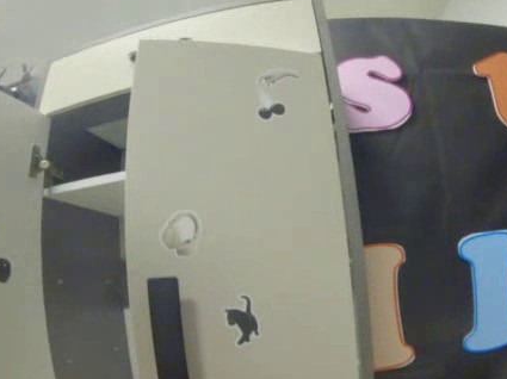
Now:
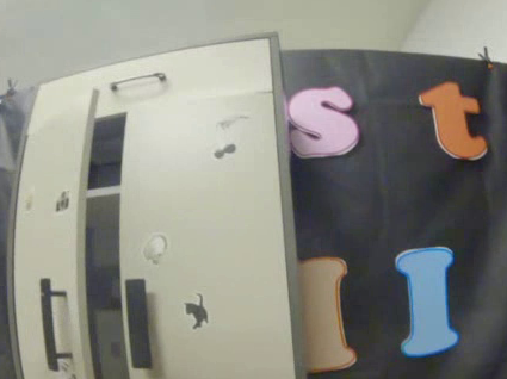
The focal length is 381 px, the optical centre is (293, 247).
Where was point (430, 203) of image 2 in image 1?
[491, 182]
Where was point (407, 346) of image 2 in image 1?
[470, 340]
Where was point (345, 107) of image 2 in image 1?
[394, 78]
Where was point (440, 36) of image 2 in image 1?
[480, 7]
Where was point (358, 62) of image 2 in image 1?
[403, 30]
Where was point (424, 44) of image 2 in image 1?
[465, 15]
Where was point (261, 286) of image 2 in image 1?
[323, 281]
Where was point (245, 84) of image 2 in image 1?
[289, 46]
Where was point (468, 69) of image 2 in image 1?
out of view
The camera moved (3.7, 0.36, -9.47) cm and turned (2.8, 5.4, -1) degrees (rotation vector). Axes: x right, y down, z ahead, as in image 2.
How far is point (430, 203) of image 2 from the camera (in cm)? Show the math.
Same point in image 1: (491, 182)
Lens distortion: too large to triangulate
Estimated depth ≈ 93.4 cm
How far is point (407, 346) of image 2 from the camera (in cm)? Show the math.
Same point in image 1: (470, 340)
Lens distortion: too large to triangulate
Estimated depth ≈ 89.2 cm
